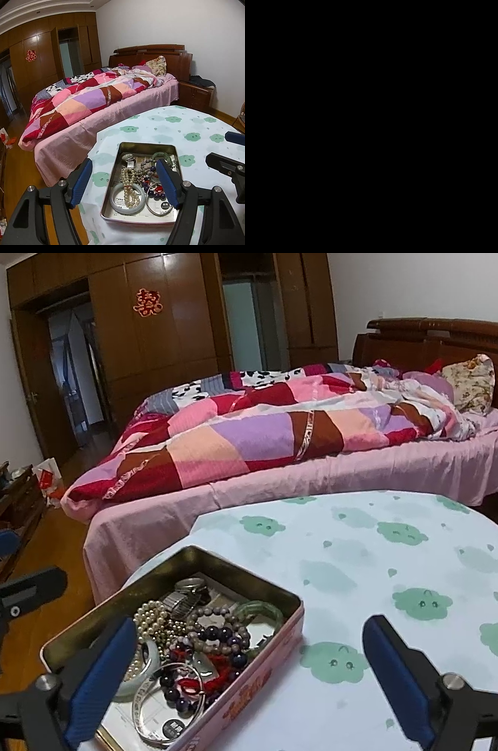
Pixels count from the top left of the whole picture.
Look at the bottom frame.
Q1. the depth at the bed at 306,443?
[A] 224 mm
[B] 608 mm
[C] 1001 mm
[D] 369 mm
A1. C

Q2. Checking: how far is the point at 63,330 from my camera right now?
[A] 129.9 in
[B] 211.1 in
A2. A

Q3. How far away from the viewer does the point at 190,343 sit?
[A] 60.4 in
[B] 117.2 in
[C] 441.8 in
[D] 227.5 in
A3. B

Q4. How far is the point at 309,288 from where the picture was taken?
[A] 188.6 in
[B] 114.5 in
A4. B

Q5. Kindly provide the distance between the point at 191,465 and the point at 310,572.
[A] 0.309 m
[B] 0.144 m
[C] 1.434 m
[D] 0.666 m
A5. D

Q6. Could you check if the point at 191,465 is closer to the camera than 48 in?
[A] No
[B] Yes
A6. B

